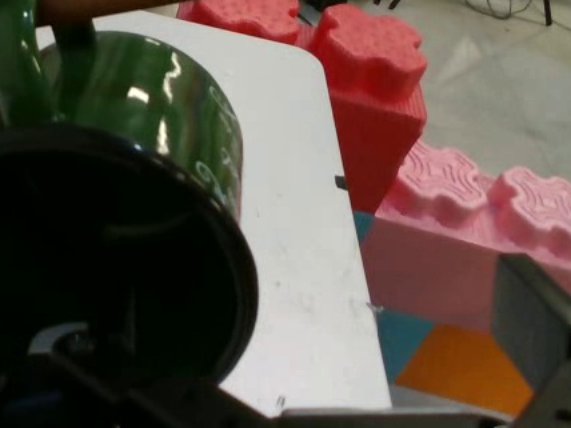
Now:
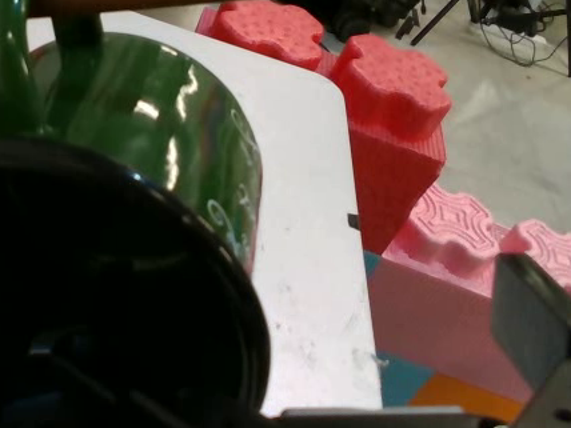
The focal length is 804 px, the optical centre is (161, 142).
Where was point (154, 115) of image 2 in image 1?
[144, 98]
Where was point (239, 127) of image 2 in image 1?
[218, 101]
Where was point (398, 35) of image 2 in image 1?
[375, 0]
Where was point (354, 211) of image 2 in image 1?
[340, 173]
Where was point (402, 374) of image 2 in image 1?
[399, 325]
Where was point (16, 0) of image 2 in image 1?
[26, 14]
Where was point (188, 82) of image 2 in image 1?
[172, 67]
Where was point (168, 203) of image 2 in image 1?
[165, 166]
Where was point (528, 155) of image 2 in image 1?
[512, 106]
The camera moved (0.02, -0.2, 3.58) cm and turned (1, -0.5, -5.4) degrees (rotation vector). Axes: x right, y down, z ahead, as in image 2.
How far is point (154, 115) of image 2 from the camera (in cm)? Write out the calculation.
Match in image 1: (144, 98)
Lens distortion: small
Corrected for the turn = (144, 98) rotated by (-1, 0.5, 5.4) degrees = (155, 111)
Disparity in y = 111 − 115 = -4 px, too small to triangulate
Depth by eye ≈ 16.9 cm
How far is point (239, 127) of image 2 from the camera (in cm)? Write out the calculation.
Match in image 1: (218, 101)
Lens distortion: small
Corrected for the turn = (218, 101) rotated by (-1, 0.5, 5.4) degrees = (228, 121)
Disparity in x = 228 − 239 = -11 px
Pixels from centre = 228 − 161 = 67 px
Depth = (focal length × move right − pixels from centre × move ahead) / disparity = (804 × 0.02 − 67 × 3.58) / (-11) = (16.08 − 239.86) / (-11) = -223.78 / (-11) = 20.3 cm
